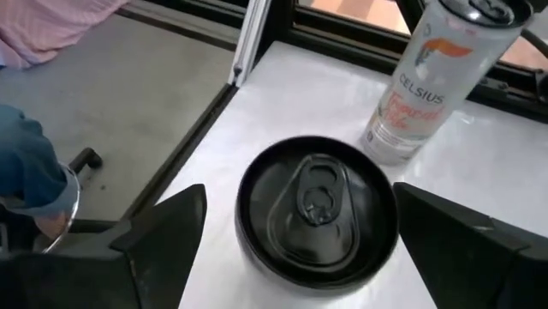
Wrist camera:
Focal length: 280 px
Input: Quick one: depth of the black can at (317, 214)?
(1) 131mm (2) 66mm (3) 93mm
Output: 3
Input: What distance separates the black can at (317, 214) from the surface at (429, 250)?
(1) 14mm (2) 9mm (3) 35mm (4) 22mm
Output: 3
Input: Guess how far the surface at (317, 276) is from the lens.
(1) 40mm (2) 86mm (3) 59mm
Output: 2
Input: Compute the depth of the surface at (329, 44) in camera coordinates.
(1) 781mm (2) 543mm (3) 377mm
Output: 3
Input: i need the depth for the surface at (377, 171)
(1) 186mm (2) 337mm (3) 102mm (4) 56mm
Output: 3
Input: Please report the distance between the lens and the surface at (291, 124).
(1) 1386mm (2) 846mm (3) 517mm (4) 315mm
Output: 4
